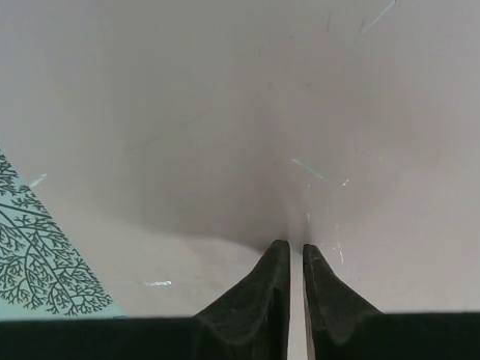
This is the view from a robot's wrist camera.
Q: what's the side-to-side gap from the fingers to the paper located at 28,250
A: 87 mm left, roughly.
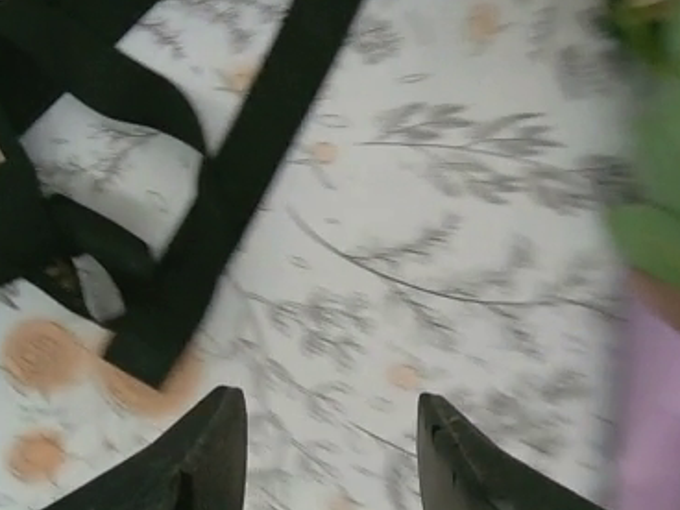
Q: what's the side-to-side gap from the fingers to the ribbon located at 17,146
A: 110 mm left, roughly.
